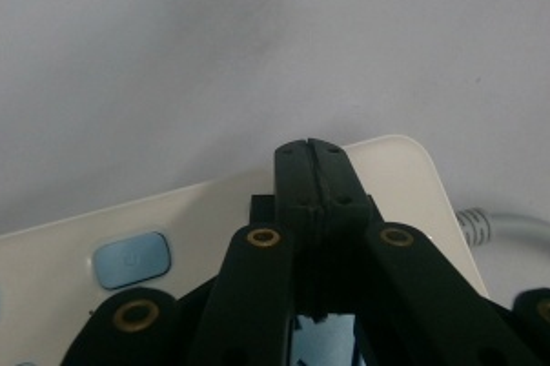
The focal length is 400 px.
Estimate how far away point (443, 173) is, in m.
0.153
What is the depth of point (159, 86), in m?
0.148
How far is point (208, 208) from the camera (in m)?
0.107
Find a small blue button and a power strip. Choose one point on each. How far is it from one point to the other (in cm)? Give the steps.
Small blue button: at (132, 261), depth ≈ 10.0 cm
Power strip: at (35, 263), depth ≈ 9.8 cm
Difference in the image plane ≈ 2.3 cm
Depth difference = 10.0 - 9.8 = 0.2 cm
Total distance = sqrt(difference in the image plane^2 + depth difference^2) = sqrt(2.3^2 + 0.2^2) = 2.3 cm
